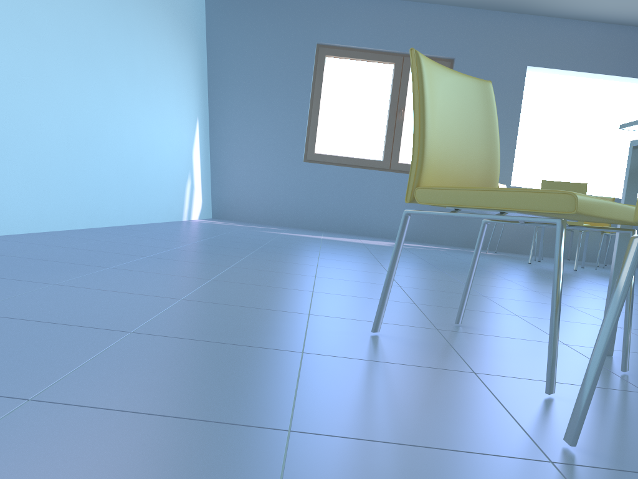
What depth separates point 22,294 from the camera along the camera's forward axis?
1.36 m

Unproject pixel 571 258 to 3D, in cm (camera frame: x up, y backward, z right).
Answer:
(-20, -594, 272)

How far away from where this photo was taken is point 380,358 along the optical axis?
1.15 meters

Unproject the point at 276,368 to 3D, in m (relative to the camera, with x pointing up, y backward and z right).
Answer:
(-0.23, -1.00, -0.08)

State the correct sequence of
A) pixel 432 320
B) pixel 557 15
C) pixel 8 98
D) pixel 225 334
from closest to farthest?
pixel 225 334, pixel 432 320, pixel 8 98, pixel 557 15

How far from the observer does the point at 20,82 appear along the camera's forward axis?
2.45 m

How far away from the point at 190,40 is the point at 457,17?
2771 mm

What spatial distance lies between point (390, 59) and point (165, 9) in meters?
2.49

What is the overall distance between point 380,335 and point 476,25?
17.4ft

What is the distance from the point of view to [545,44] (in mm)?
5797

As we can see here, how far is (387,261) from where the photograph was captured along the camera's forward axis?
3.37 metres

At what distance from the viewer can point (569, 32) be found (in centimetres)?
579

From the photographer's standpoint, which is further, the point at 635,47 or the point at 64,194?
the point at 635,47

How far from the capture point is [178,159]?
15.3 feet

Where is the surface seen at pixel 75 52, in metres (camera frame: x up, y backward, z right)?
(0.97, -2.87, -1.26)

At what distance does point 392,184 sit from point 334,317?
4534 millimetres

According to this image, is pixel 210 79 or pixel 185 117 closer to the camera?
pixel 185 117

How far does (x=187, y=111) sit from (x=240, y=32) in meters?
1.38

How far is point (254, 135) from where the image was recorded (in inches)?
233

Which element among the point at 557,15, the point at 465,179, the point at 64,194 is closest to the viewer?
the point at 465,179

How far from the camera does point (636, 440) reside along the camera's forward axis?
0.85 m

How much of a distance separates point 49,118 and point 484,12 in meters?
4.69

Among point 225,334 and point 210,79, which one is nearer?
point 225,334
